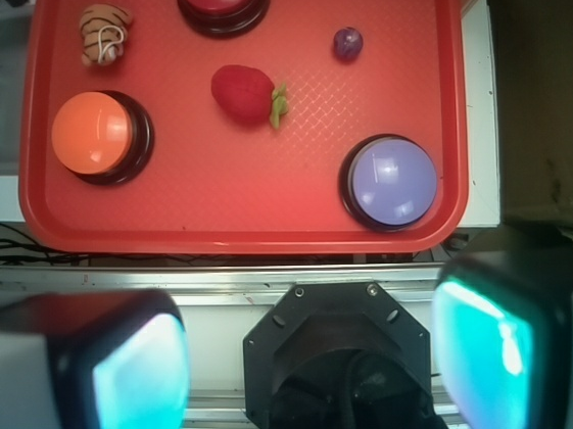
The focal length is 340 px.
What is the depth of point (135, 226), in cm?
27.8
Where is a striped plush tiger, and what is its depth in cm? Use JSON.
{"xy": [103, 34], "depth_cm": 26.3}
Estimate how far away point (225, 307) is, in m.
0.281
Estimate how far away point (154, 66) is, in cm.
28.5
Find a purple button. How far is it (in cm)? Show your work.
Location: (391, 182)
Edge pixels: (344, 183), (437, 183)
Apparent size = 437 - 344 = 93 px
Real size ≈ 7.2 cm
Distance = focal length × real size / apparent size = 340 × 7.2 / 93 = 26.3 cm
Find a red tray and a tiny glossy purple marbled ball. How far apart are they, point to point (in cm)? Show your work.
Red tray: pixel (245, 222), depth ≈ 28.0 cm
Tiny glossy purple marbled ball: pixel (348, 42), depth ≈ 27.5 cm
Offset across the image ≈ 17.1 cm
Depth offset = 28.0 - 27.5 = 0.5 cm
Distance = √(offset across the image² + depth offset²) = √(17.1² + 0.5²) = 17.1 cm
